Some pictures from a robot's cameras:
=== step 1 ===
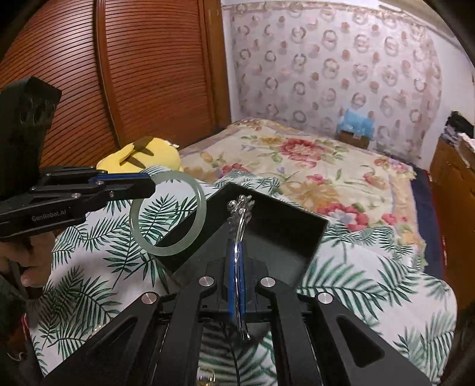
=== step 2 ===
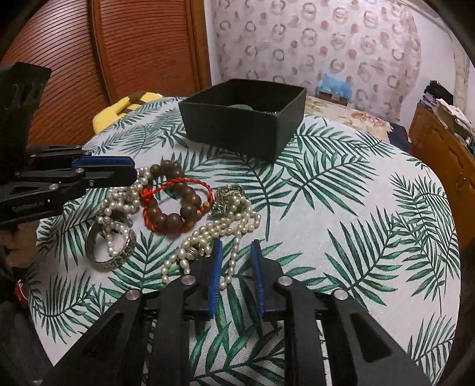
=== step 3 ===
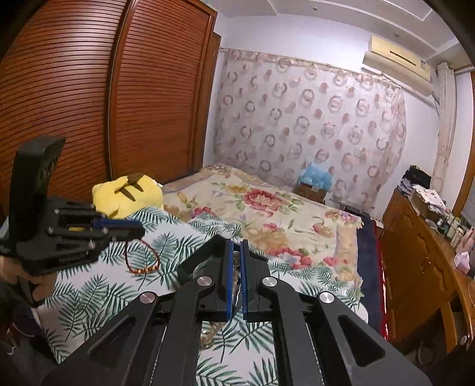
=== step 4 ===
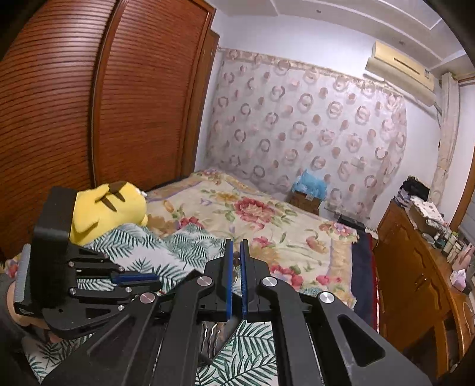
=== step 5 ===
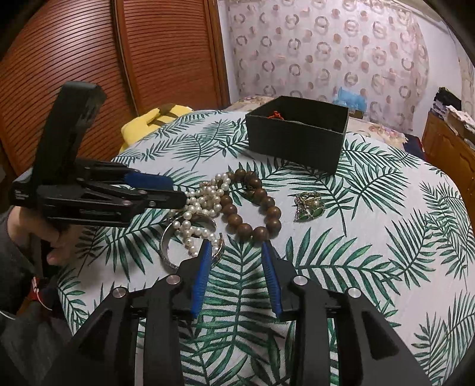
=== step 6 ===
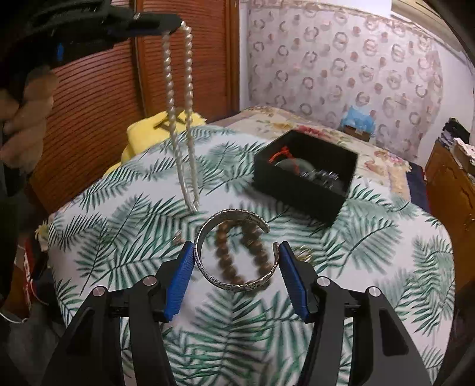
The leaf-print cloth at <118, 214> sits 23.8 centimetres from the camera.
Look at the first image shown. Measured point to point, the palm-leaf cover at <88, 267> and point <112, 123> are 77.3 centimetres apart.
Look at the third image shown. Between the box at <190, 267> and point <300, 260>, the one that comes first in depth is the box at <190, 267>.
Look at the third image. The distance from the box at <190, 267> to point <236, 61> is 236.1 centimetres.
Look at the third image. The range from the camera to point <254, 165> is 224.8 centimetres.
